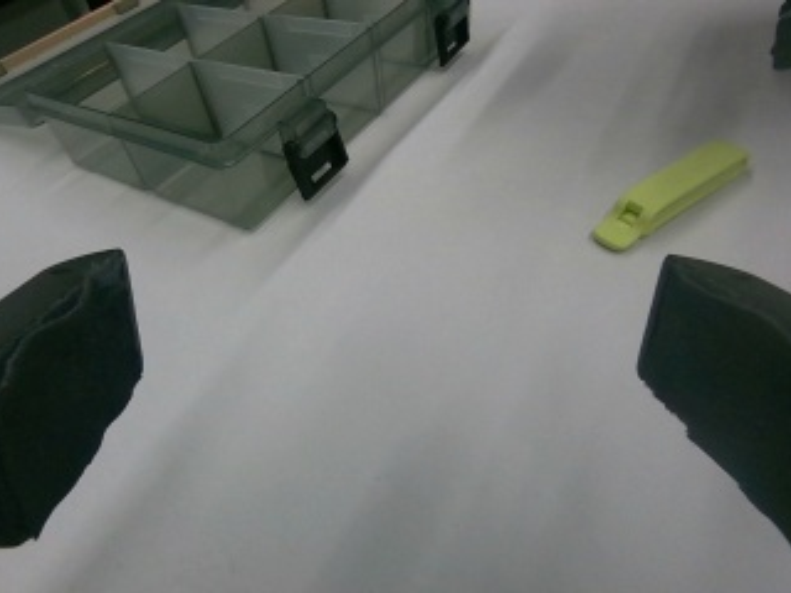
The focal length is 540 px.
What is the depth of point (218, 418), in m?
0.16
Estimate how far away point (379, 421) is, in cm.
14.8
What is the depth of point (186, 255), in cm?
20.9
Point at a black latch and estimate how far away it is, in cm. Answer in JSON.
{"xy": [312, 142], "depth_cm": 20.4}
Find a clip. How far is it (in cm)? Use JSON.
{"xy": [705, 169], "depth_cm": 18.3}
